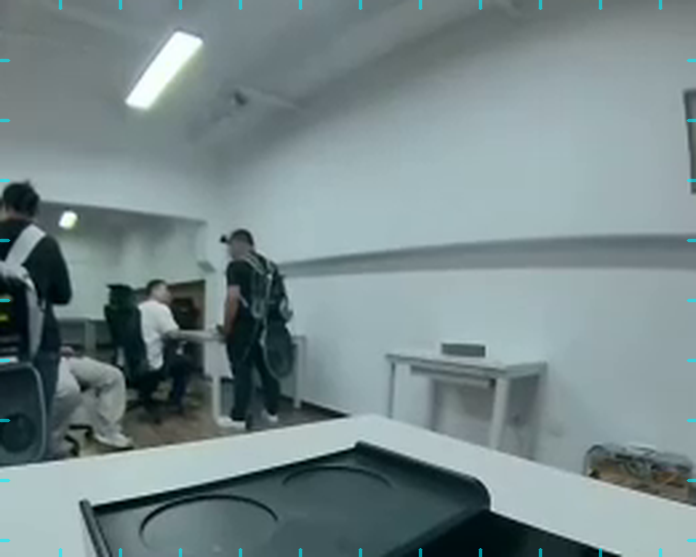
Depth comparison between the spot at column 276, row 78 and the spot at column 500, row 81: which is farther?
The spot at column 276, row 78.
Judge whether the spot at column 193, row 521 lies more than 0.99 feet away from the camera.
No.
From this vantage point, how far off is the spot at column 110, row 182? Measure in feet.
13 feet.
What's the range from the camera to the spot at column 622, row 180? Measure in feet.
6 feet.
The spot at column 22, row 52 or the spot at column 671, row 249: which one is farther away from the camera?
The spot at column 22, row 52.
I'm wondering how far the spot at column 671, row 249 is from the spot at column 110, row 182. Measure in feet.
16 feet.
